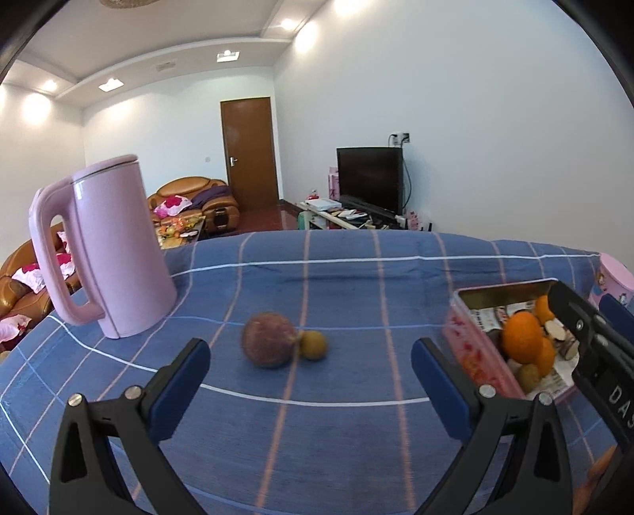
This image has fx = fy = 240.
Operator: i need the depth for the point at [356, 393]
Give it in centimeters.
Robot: 17.5 cm from the camera.
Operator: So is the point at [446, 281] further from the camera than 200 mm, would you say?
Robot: Yes
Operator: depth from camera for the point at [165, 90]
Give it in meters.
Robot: 2.671 m.
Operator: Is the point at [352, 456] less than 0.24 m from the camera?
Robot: Yes
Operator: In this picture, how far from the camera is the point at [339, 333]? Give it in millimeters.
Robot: It's about 242 mm away.
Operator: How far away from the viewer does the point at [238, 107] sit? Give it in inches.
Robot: Roughly 132.5 in.
